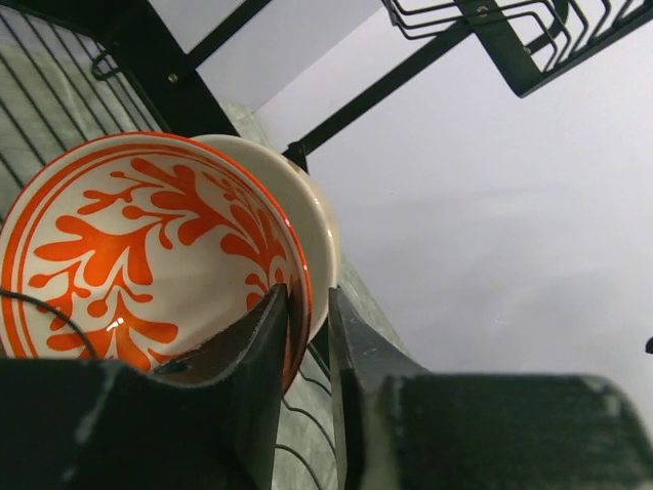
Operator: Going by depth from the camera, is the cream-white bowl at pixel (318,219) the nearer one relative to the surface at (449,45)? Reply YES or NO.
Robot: YES
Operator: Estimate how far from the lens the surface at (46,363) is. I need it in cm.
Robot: 3 centimeters or so.
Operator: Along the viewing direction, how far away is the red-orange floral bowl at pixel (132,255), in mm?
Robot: Estimated at 161 millimeters.
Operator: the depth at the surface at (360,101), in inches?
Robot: It's about 10 inches away.
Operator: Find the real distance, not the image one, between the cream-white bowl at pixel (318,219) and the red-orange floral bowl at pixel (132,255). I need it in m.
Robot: It's about 0.08 meters.
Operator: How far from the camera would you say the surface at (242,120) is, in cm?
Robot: Looks like 53 centimeters.
